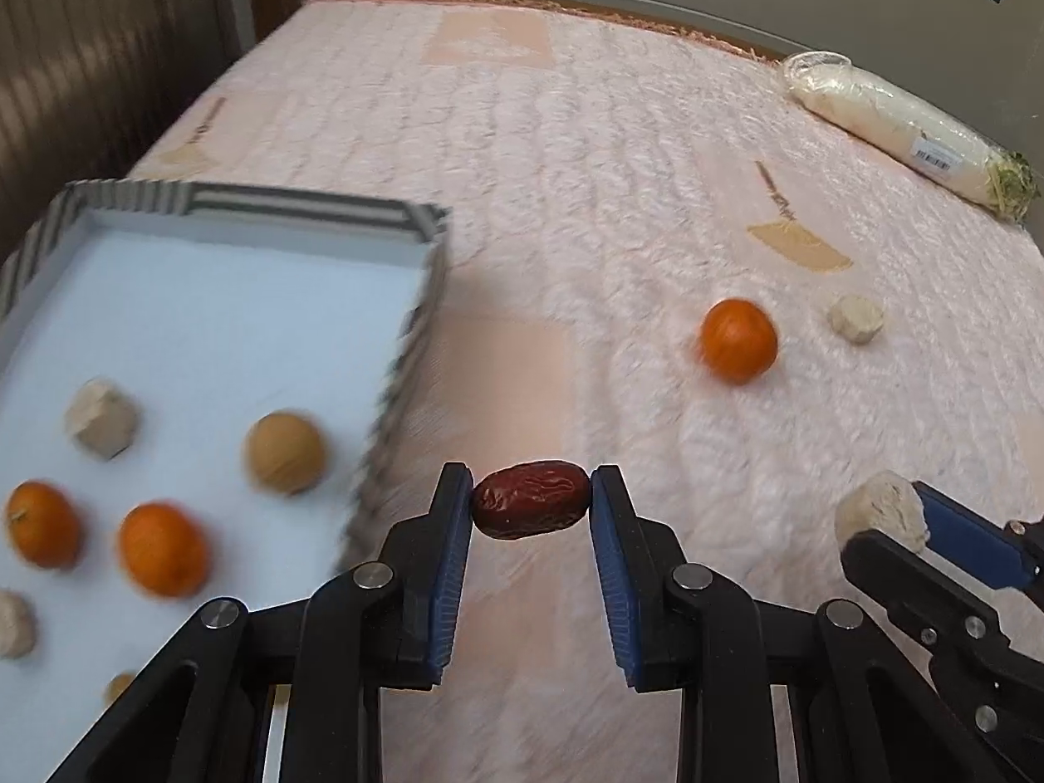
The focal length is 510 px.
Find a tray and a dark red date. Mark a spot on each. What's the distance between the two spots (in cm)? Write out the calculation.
Tray: at (223, 303), depth ≈ 19.3 cm
Dark red date: at (532, 498), depth ≈ 11.1 cm
Offset in the image plane ≈ 14.3 cm
Depth offset = 19.3 − 11.1 = 8.2 cm
Distance = √(offset in the image plane² + depth offset²) = √(14.3² + 8.2²) = 16.5 cm
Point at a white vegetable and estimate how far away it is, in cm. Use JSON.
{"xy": [865, 105], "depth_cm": 33.6}
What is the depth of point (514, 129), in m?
0.288
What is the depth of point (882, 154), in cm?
36.7
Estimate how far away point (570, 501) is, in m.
0.112
